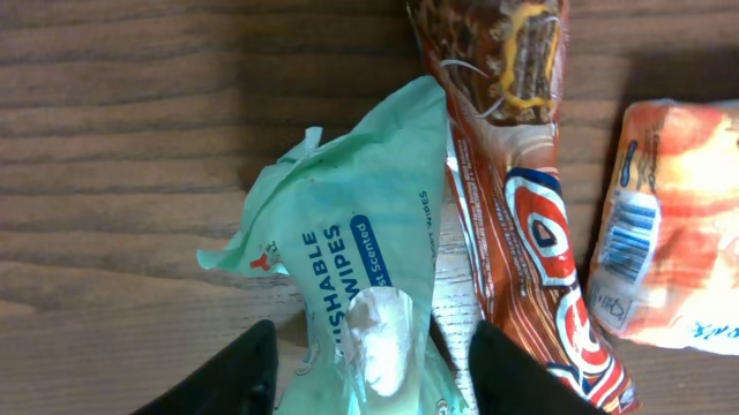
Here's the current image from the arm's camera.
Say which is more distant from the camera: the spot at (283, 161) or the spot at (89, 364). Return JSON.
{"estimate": "spot at (89, 364)"}
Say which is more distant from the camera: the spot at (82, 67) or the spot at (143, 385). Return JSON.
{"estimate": "spot at (143, 385)"}
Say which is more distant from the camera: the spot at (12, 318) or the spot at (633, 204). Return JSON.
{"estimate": "spot at (12, 318)"}
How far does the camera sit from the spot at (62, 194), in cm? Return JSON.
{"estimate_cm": 12.5}
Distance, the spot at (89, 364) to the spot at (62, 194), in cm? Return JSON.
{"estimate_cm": 7.1}
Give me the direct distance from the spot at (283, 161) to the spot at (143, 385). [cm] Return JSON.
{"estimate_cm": 12.2}
